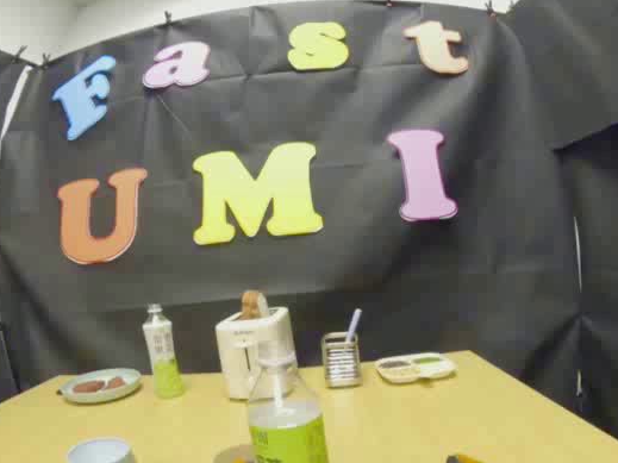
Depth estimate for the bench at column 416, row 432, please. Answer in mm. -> About 441 mm.
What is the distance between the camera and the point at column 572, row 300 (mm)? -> About 898 mm.
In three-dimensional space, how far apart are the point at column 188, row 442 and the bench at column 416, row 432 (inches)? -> About 13.3 in.
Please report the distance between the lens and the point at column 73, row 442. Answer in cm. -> About 44.3 cm.
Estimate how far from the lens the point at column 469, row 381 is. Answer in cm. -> About 62.2 cm.
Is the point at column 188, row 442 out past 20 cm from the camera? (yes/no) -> Yes.
